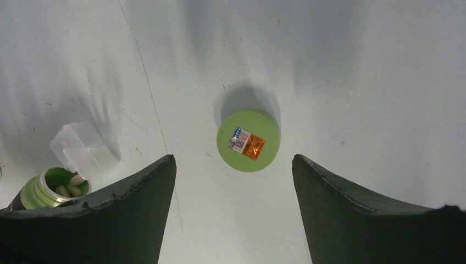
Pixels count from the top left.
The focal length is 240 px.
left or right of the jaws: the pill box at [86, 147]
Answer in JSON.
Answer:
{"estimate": "left"}
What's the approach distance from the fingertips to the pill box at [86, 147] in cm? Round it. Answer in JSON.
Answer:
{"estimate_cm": 5}
